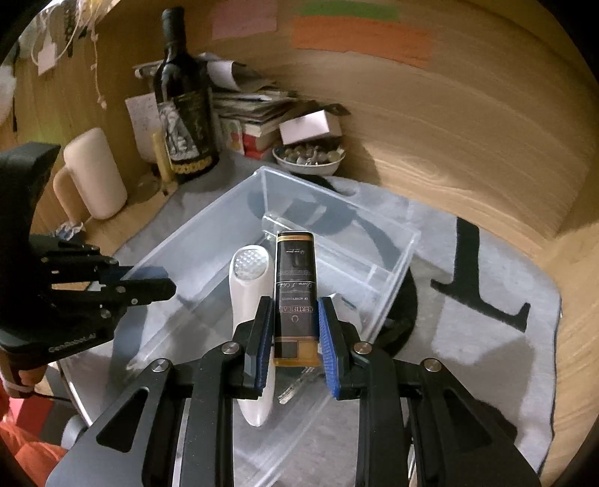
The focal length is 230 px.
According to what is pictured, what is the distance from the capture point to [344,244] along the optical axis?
0.222 m

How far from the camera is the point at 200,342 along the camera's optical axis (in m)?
0.180

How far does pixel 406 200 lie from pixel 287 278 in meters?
0.268

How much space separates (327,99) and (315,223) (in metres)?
0.229

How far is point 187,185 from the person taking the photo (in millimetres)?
291

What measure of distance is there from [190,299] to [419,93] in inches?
15.08

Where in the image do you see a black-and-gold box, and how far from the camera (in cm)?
(295,292), 11.7 cm

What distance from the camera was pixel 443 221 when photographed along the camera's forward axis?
0.279 metres

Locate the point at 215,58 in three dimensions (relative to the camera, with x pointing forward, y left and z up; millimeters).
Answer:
(218, 105, 256)

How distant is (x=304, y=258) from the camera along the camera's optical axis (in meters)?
0.129

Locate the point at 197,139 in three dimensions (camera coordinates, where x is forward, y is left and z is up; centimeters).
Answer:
(26.1, 12.6, 14.5)

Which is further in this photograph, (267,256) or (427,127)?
(427,127)

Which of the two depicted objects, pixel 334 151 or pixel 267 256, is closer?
pixel 267 256

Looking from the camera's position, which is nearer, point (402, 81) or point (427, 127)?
point (402, 81)

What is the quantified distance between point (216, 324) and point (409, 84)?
0.376 metres

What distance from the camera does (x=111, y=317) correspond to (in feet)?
0.315

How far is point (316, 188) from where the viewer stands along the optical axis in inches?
7.80

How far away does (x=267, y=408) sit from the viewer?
133 millimetres
